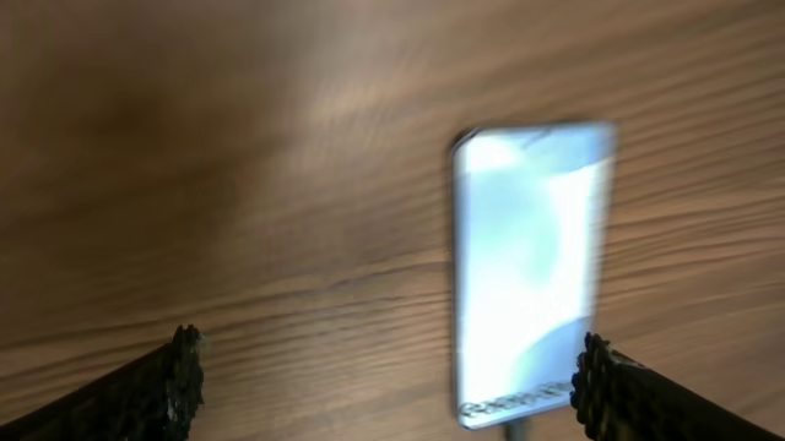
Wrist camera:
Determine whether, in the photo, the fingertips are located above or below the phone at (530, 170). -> Below.
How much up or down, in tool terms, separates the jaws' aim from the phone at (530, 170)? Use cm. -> 1.3 centimeters up.
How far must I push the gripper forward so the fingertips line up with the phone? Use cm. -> 10.1 centimeters.
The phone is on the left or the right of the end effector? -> Right.
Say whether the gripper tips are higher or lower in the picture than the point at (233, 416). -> Higher.
